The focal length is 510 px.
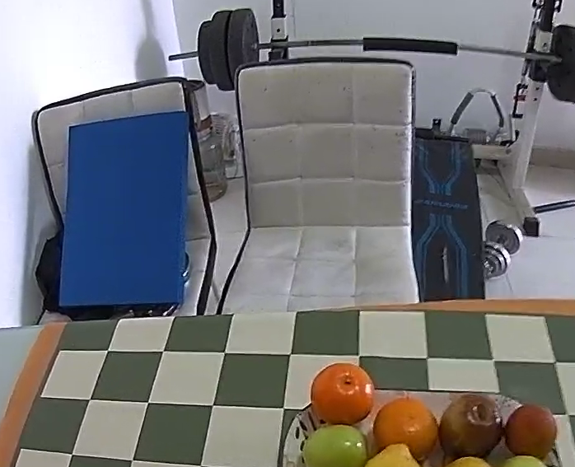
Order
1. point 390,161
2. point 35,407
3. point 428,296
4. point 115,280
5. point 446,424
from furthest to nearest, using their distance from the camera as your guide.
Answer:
point 428,296 → point 390,161 → point 115,280 → point 35,407 → point 446,424

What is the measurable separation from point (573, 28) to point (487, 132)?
0.70 metres

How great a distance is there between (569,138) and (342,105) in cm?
170.3

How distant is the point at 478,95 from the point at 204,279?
155.2 centimetres

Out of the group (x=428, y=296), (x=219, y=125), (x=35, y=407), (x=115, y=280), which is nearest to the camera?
(x=35, y=407)

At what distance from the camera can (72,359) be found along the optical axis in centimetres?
61.4

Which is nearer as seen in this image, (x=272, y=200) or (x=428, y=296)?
(x=272, y=200)

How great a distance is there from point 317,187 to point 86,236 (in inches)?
21.80

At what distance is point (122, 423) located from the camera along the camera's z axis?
1.732 feet

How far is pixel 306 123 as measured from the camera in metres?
1.16

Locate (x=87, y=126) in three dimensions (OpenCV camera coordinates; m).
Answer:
(-0.467, -0.275, 1.121)

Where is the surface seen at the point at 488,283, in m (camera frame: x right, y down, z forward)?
(0.706, 0.155, 1.679)

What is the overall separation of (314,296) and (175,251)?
31.7 centimetres

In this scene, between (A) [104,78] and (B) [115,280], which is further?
(A) [104,78]

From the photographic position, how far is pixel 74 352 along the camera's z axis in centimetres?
62.2

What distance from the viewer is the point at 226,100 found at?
7.437ft

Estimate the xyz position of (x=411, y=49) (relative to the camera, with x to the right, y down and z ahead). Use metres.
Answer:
(0.427, -0.702, 1.756)

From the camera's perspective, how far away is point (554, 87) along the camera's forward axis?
174.7 centimetres

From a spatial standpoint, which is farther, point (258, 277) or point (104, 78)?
point (104, 78)

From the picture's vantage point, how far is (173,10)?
209.8 cm

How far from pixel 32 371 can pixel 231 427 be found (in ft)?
1.00

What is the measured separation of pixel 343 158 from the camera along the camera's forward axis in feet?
3.91

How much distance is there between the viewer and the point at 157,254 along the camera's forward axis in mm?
1087
